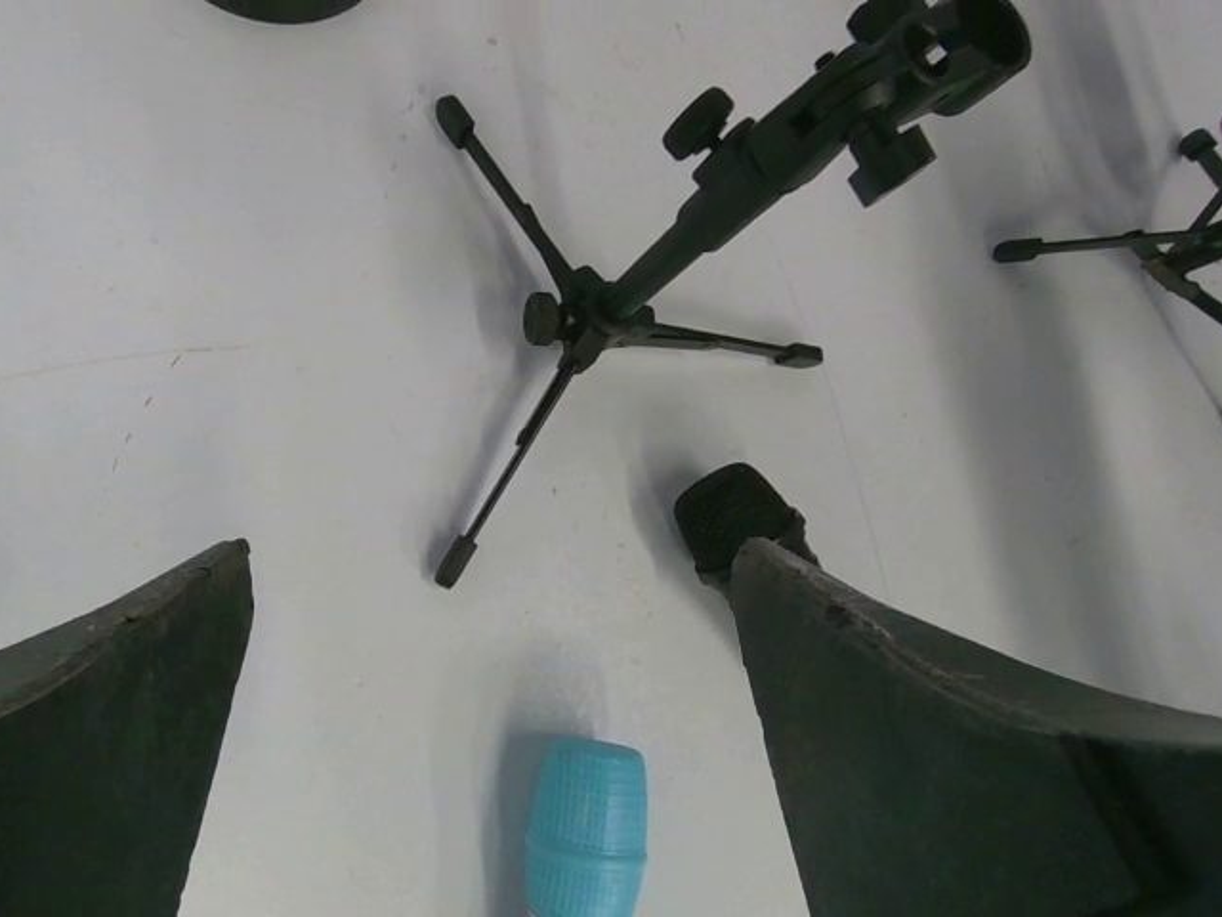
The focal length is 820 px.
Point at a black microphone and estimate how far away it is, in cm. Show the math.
Position in the image: (734, 511)
Opposite edges: (687, 542), (792, 508)
Span in pixels = sqrt((792 - 687)^2 + (542 - 508)^2) = 110 px
True span ≈ 4.4 cm
Distance from the camera = focal length * true span / span in pixels = 820 * 4.4 / 110 = 32.8 cm
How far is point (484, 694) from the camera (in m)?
0.33
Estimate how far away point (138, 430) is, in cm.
31.2
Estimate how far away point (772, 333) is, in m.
0.40
